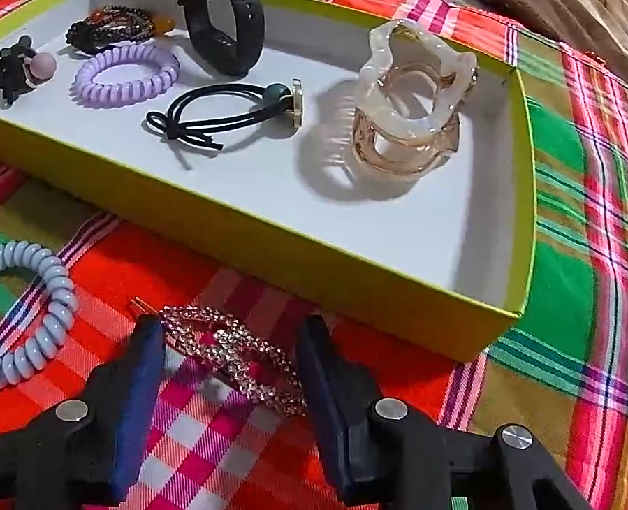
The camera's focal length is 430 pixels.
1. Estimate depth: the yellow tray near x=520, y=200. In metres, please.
~0.142 metres.
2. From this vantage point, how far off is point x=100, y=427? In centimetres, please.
~7.0 centimetres.
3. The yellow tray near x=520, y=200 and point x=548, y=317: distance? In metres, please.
~0.044 metres.
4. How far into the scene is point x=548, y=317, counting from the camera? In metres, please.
~0.144 metres.
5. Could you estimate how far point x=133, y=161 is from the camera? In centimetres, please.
~15.9 centimetres.
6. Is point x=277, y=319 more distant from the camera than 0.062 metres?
Yes.
